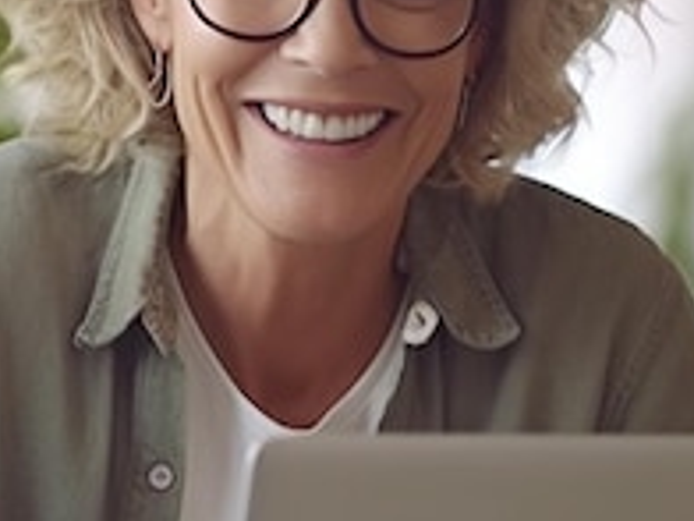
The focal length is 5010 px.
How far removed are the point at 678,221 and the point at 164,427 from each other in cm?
726

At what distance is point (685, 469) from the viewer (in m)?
2.30

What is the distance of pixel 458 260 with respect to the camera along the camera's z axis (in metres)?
3.25

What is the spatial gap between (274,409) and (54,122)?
0.24 metres

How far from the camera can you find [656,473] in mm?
2293

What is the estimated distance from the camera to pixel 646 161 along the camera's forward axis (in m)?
10.2

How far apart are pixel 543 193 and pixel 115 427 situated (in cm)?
43

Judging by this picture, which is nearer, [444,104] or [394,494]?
[394,494]

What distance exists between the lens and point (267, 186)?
10.1ft

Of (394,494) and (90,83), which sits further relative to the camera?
(90,83)

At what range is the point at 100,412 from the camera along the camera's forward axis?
3.06 meters

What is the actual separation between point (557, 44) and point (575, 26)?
2cm

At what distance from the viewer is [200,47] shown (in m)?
3.04

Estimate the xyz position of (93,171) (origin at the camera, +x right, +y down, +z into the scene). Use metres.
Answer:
(-0.16, -0.06, 3.21)

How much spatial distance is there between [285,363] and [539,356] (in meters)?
0.16

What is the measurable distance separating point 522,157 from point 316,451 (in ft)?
3.84

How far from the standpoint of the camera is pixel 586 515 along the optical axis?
2.27 m

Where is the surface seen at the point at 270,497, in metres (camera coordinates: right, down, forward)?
(-0.03, 0.10, 2.16)

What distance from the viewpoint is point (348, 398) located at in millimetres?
3226

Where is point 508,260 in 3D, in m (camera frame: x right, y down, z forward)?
(0.11, 0.00, 3.29)
